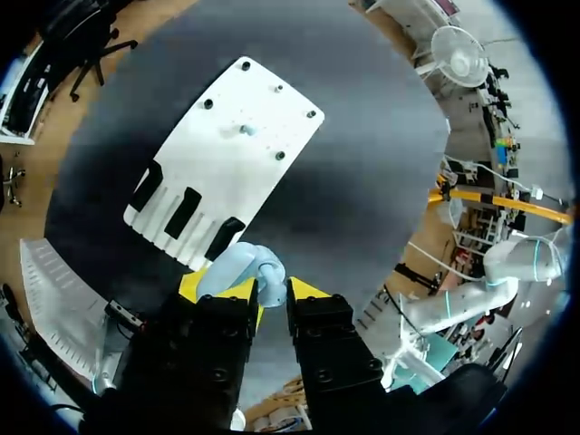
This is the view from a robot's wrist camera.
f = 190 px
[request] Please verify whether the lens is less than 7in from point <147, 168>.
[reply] No
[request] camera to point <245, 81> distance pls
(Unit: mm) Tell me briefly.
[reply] From the lens, point <245, 81> is about 223mm away.
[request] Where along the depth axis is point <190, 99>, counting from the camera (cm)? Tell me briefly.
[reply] The estimated depth of point <190, 99> from the camera is 21.2cm.
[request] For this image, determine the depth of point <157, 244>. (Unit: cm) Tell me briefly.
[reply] Along the camera's viewing axis, point <157, 244> is 22.4cm out.
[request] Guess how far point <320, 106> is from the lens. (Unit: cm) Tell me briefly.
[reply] Point <320, 106> lies at roughly 26.3cm from the camera.
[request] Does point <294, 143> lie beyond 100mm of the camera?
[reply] Yes
